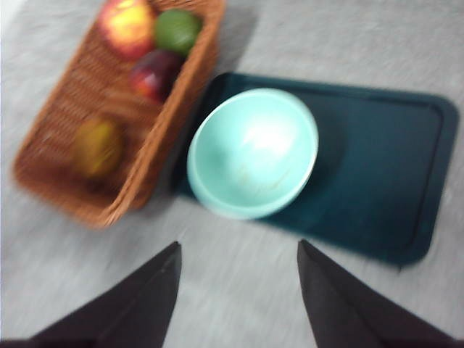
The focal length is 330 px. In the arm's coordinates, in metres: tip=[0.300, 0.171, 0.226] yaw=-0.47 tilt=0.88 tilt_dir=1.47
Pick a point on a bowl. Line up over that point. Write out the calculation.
Bowl: at (253, 152)
Going straight down, the gripper lands at: (327, 294)
Error right in the image ≈ -0.061 m
Error up in the image ≈ 0.145 m
Image right, in the arm's axes = (cos(yaw), sin(yaw)) = (cos(-0.47), sin(-0.47)) = (0.892, -0.453)
Image up, in the arm's axes = (-sin(yaw), cos(yaw)) = (0.453, 0.892)
Move = error right * image right + error up * image up = -0.061 * (0.892, -0.453) + 0.145 * (0.453, 0.892) = (0.011, 0.157) m
Goal = tip + move = (0.300, 0.171) + (0.011, 0.157) = (0.311, 0.328) m
Distance to move = sqrt(0.011^2 + 0.157^2) = 0.157 m
Lined up to begin with (within 0.02 m)? 0.157 >= 0.02, so no
